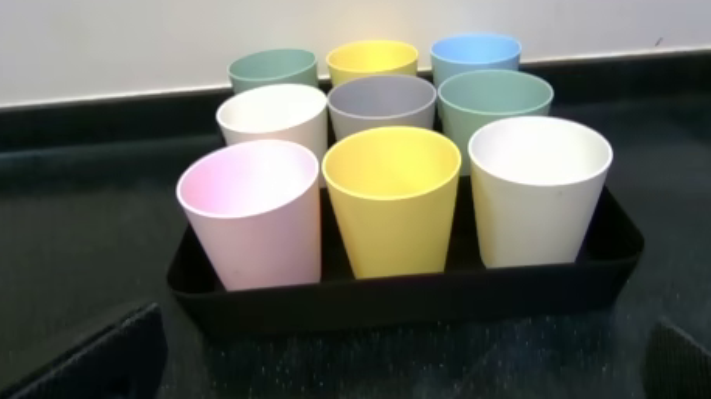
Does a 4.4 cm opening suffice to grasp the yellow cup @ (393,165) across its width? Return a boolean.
False
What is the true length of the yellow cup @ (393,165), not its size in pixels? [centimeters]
around 8.6 cm
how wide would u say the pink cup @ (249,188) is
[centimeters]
My estimate is 6.4 cm.
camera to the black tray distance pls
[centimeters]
About 27.3 cm from the camera.
